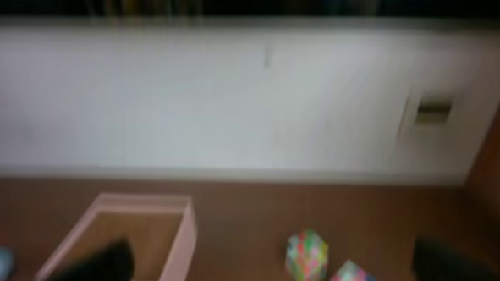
Next target the cube near (306, 259): what gripper-frame move gets the fingertips there, in cm?

Right: 7.0 centimeters, down: 30.1 centimeters, forward: 28.7 centimeters.

